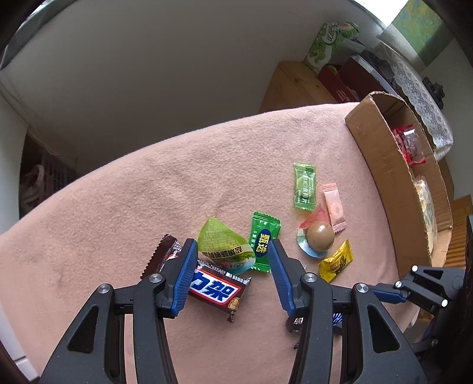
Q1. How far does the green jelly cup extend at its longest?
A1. 0.045 metres or so.

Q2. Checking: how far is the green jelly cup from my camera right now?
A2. That's 0.116 metres.

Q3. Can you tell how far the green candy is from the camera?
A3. That's 0.141 metres.

